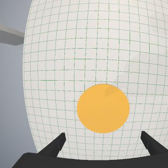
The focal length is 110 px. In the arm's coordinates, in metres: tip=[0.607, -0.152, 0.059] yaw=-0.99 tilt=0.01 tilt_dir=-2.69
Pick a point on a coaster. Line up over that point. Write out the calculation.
Coaster: pixel (103, 108)
Going straight down, the gripper lands at: (102, 109)
Gap right in the picture ≈ 0.001 m
Gap up in the picture ≈ 0.002 m
Picture right, in the arm's axes = (cos(yaw), sin(yaw)) = (cos(-0.99), sin(-0.99)) = (0.549, -0.836)
Picture up, in the arm's axes = (-sin(yaw), cos(yaw)) = (0.836, 0.549)
Move = gap right × picture right + gap up × picture up = 0.001 × (0.549, -0.836) + 0.002 × (0.836, 0.549) = (0.002, 0.000) m
New position = tip + move = (0.607, -0.152) + (0.002, 0.000) = (0.609, -0.152) m
Distance to move = √(0.002² + 0.000²) = 0.002 m
Already lined up (within 0.02 m)? 0.002 < 0.02, so yes
